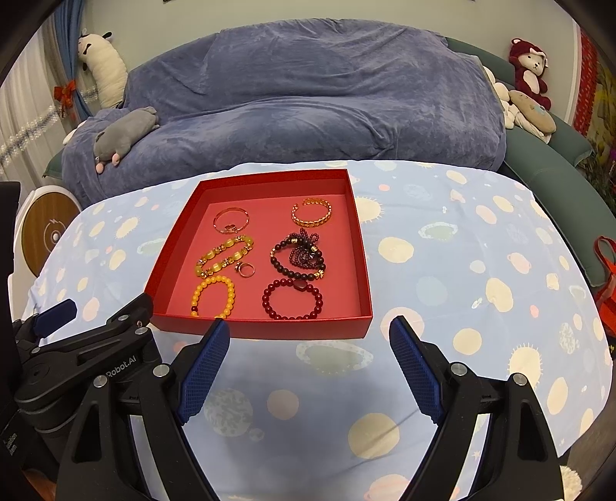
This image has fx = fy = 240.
Between point (443,189) and point (486,281), which is nearer the lens?
Point (486,281).

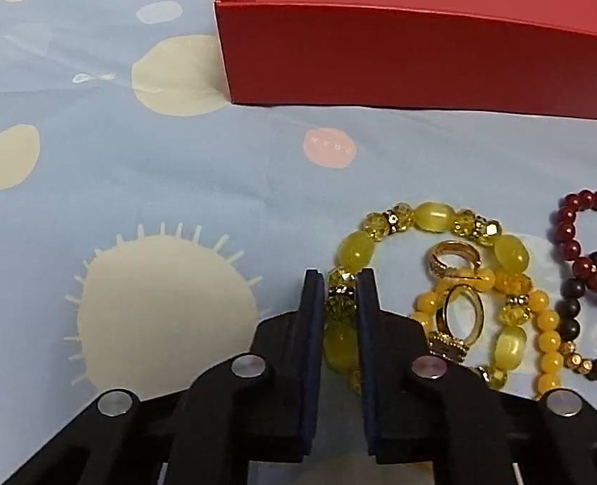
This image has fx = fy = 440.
Between point (298,291) and point (70,96), which is nearer the lens?
Point (298,291).

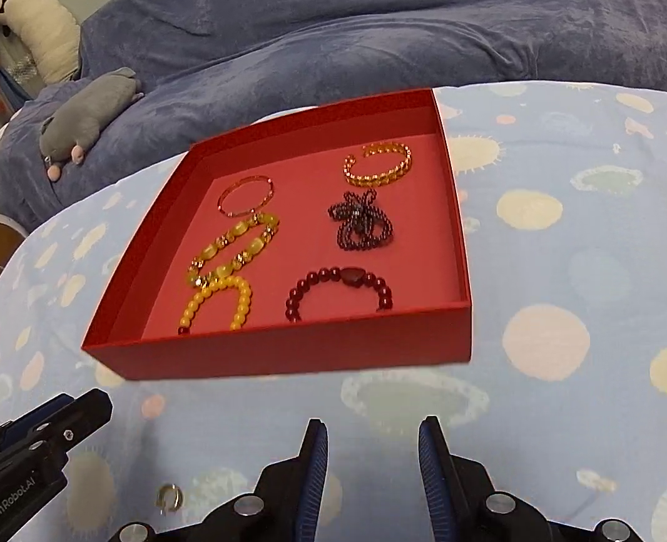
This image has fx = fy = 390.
Between point (315,17) and point (621,297), which is nearer the lens?
Point (621,297).

